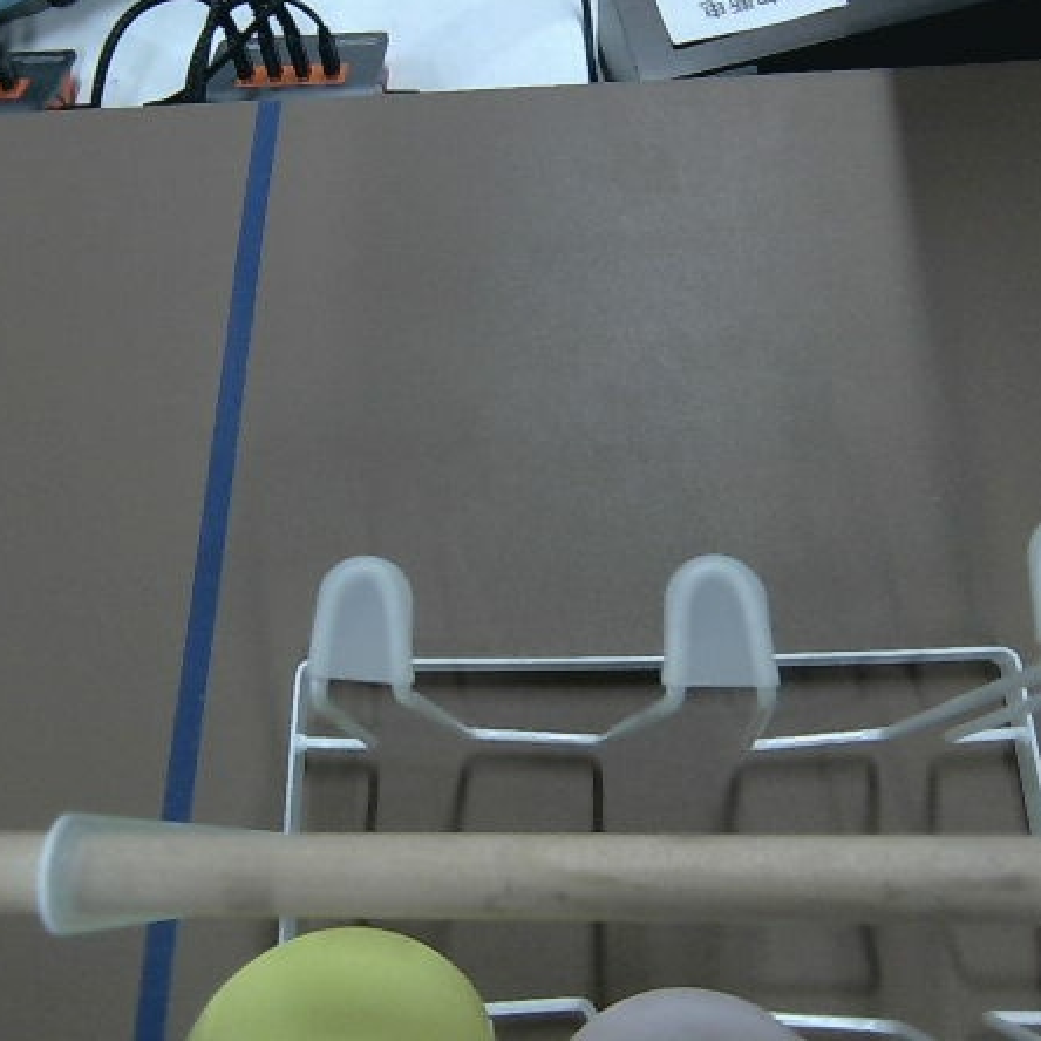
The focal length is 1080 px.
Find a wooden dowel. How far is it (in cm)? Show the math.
Location: (172, 871)
Endpoints: (628, 836), (628, 920)
Span in pixels = 920 − 836 = 84 px
Physical span ≈ 1.3 cm
Depth = focal length × physical span ÷ span in pixels = 1080 × 1.3 ÷ 84 = 16.7 cm
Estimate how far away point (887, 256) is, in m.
0.399
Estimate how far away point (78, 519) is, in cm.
40.0
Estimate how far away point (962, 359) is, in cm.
38.1
